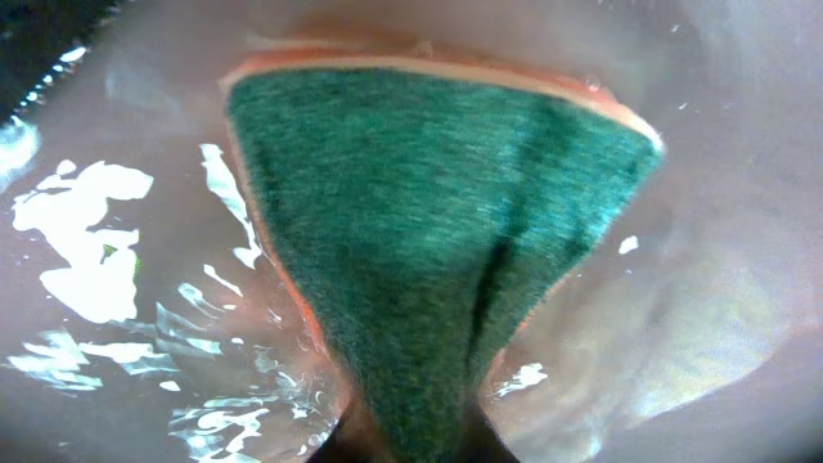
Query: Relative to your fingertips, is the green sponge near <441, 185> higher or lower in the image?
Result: The green sponge near <441, 185> is higher in the image.
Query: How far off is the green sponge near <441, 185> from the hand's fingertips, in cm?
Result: 4.7 cm away.
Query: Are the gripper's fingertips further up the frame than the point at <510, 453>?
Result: Yes.
